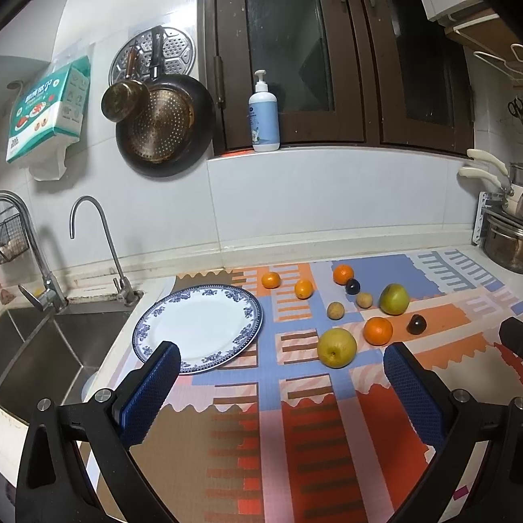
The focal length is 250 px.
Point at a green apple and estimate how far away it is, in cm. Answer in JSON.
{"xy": [394, 299], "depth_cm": 34.3}
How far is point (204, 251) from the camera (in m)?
0.542
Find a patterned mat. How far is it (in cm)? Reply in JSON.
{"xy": [285, 442], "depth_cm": 20.3}
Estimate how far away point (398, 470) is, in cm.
15.6
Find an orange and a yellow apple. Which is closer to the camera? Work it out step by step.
Orange: pixel (343, 274), depth: about 44.2 cm
Yellow apple: pixel (336, 348), depth: about 27.0 cm
Depths: 27.0 < 44.2
Closer: yellow apple
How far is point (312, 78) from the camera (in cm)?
44.5
